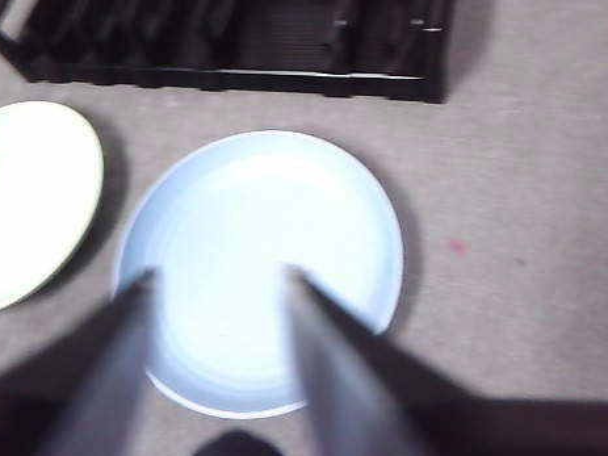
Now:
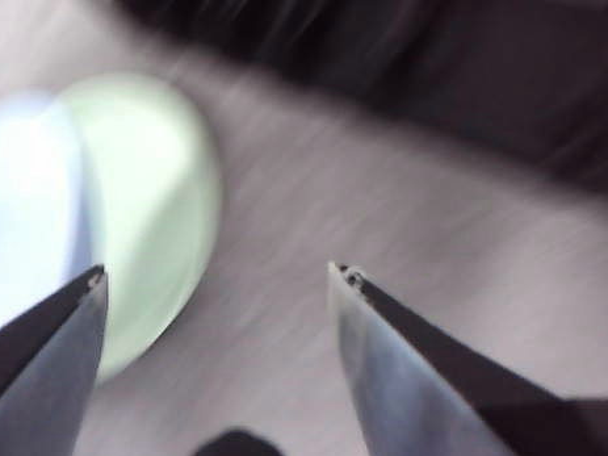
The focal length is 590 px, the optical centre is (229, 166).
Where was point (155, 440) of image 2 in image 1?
hidden
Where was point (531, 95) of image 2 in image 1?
[304, 47]
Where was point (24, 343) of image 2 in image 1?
on the gripper
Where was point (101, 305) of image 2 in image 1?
on the gripper
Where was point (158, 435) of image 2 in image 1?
hidden
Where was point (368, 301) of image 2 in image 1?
on the gripper
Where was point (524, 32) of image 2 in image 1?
[294, 14]
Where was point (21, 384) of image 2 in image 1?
on the gripper
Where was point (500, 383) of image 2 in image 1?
on the gripper
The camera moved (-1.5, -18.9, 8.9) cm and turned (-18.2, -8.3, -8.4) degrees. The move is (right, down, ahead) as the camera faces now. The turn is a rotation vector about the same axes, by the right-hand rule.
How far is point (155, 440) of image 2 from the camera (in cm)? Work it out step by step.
Same point in image 1: hidden, so can't triangulate
Estimated depth ≈ 37.3 cm
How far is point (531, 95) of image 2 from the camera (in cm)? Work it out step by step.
Same point in image 1: (304, 47)
Lens distortion: small
Corrected for the turn = (304, 47) rotated by (18.2, 8.3, 8.4) degrees = (444, -155)
Parallax in y = -155 − 95 = -250 px
Pixels from centre = -155 − 166 = -321 px
Depth = (focal length × move down − pixels from centre × move ahead) / parallax = (590 × (-18.9) − (-321) × 8.9) / (-250) = (-11151 − (-2856.9)) / (-250) = -8294.1 / (-250) = 33.2 cm
